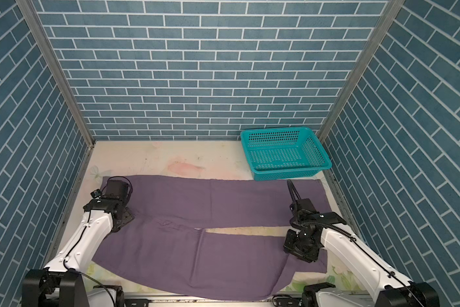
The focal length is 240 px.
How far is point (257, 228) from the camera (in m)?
0.93
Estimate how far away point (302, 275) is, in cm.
82.9
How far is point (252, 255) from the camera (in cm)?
87.5
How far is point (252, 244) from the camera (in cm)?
91.2
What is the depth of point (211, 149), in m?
1.22
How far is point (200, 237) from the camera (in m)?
0.88
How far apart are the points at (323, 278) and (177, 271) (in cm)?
50.2
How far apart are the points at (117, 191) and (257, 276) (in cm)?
54.5
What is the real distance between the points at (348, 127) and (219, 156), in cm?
57.8
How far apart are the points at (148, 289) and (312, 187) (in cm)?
79.8
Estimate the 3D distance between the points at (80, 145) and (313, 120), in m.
1.16
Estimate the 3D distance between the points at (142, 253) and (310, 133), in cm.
91.3
